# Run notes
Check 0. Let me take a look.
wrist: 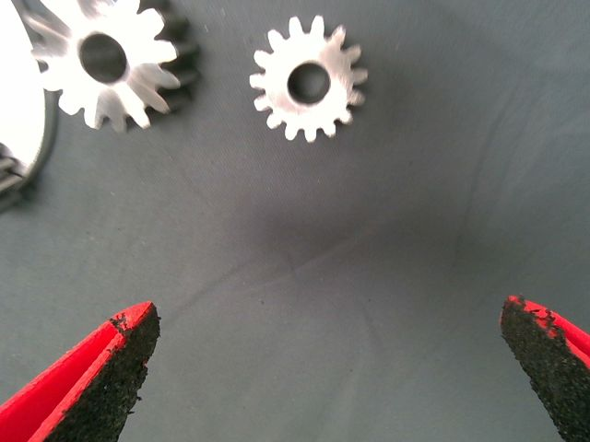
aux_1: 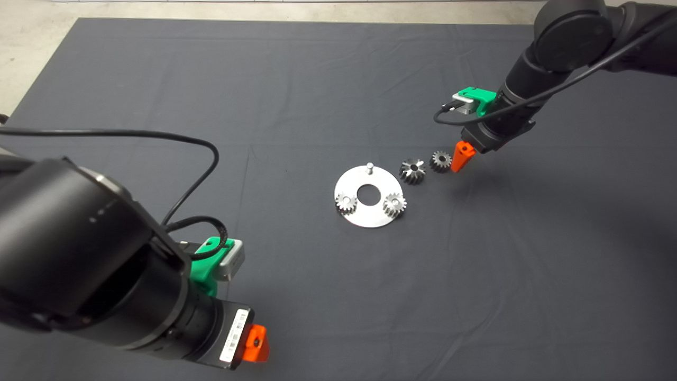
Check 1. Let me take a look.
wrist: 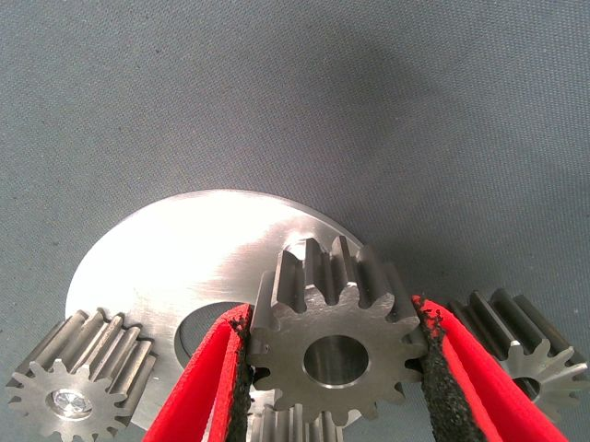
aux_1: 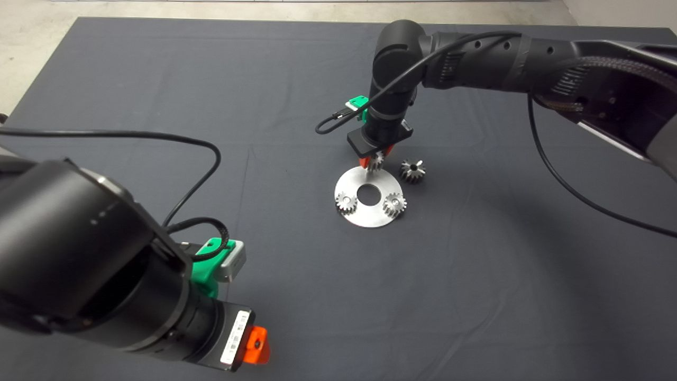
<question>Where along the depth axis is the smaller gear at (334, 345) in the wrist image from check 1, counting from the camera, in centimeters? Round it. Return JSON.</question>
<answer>{"result_cm": 9}</answer>
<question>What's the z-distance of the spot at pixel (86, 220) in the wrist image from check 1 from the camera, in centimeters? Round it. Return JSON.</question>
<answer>{"result_cm": 13}</answer>
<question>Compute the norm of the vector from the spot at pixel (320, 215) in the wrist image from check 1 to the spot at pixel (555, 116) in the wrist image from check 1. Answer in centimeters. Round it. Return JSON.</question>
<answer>{"result_cm": 9}</answer>
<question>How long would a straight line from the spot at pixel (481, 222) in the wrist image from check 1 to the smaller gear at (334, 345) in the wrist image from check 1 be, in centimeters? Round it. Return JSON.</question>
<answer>{"result_cm": 8}</answer>
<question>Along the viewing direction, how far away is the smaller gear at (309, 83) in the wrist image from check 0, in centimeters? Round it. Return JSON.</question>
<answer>{"result_cm": 14}</answer>
